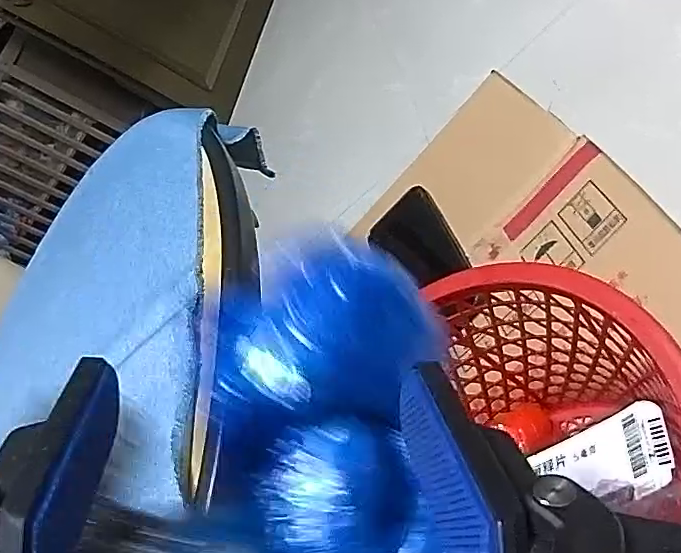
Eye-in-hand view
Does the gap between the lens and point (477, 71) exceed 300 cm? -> No
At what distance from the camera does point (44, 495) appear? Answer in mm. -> It's 77 mm away.
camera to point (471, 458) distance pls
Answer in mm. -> Point (471, 458) sits about 93 mm away.
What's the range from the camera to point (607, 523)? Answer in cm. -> Around 7.8 cm.
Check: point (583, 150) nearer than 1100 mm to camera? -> Yes
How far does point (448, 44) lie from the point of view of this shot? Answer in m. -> I'd say 1.401 m.
